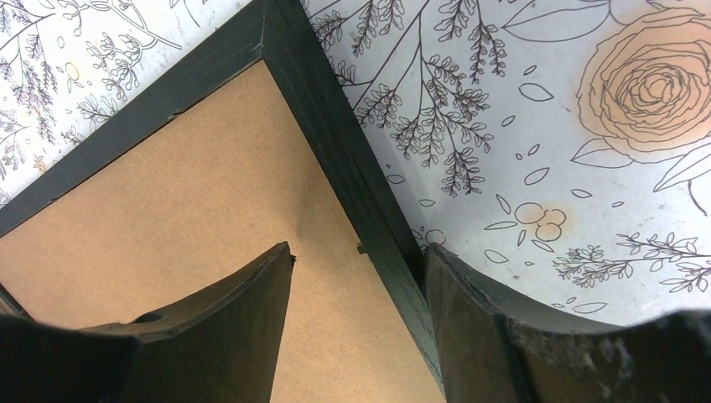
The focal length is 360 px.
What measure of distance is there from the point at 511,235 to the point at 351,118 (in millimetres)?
74

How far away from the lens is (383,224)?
14.5 centimetres

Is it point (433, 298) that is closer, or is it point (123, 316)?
point (433, 298)

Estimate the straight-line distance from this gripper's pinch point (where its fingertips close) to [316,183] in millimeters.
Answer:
32

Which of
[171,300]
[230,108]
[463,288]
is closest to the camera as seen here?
[463,288]

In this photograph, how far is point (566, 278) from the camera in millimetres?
134

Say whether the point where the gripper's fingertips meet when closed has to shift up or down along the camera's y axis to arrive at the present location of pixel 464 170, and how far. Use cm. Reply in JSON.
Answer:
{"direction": "up", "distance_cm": 3.1}

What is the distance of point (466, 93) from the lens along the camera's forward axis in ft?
0.39

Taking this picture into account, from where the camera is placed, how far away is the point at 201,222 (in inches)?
7.43

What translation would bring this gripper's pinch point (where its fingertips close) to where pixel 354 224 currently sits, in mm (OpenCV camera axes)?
(-1, -11, 0)

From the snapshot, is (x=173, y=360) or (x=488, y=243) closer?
(x=173, y=360)

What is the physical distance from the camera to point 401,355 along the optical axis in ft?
0.58

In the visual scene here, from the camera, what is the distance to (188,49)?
0.15m

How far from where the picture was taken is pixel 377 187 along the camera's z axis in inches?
5.58

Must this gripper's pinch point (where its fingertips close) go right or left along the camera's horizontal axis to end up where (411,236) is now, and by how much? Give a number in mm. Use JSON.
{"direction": "right", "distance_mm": 22}

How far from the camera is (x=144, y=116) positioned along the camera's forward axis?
0.561ft

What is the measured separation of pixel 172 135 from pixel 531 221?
0.522 feet

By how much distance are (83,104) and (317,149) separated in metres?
0.15

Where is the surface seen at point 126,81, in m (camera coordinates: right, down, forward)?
(-0.113, -0.060, 0.174)

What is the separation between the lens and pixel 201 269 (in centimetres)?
20.6

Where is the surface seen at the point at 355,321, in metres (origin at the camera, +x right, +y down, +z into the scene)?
(-0.002, 0.057, 0.178)

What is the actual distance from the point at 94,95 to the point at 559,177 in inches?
8.73

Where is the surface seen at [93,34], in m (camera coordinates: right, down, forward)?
(-0.125, -0.080, 0.169)

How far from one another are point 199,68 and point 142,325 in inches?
4.48

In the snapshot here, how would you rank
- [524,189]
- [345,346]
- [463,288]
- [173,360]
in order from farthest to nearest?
[345,346] > [524,189] > [463,288] > [173,360]

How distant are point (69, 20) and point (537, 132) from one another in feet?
0.70

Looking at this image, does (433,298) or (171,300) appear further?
(171,300)
